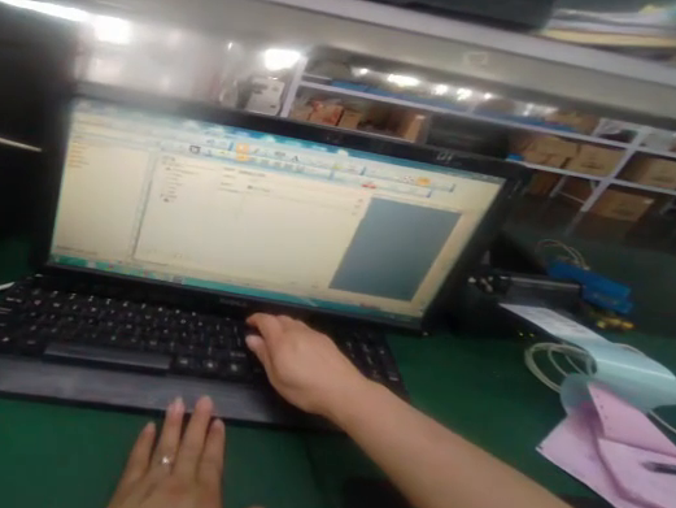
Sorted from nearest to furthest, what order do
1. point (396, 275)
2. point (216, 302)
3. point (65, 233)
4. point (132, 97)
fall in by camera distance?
point (132, 97) < point (65, 233) < point (216, 302) < point (396, 275)

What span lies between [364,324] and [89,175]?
398mm

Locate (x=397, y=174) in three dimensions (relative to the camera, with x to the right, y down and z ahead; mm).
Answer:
(56, -99, 398)

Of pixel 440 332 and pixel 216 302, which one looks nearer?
pixel 216 302

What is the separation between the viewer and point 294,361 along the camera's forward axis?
1.305 ft

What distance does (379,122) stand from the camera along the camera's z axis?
5.00 meters

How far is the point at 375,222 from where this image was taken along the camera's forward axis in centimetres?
60.3

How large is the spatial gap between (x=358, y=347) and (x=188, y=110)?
0.39 m

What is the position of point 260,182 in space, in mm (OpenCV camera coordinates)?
(-73, -88, 379)

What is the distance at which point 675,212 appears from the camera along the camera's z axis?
30.274 ft

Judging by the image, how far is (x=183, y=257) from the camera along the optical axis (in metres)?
0.42

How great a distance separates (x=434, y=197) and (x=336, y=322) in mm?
240

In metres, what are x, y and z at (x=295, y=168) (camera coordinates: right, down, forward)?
(-0.038, -0.105, 0.375)

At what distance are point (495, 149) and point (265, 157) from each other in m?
0.74

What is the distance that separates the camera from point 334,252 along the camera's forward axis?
17.54 inches

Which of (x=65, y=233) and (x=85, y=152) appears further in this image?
(x=65, y=233)

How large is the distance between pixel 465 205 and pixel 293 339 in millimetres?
235

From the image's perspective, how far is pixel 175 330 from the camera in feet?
1.46

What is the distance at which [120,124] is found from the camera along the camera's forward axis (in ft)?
1.05

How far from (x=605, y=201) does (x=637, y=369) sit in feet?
22.07

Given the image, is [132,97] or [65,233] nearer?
[132,97]

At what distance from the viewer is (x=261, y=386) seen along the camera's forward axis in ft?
1.42

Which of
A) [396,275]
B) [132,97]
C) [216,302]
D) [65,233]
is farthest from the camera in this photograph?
[396,275]
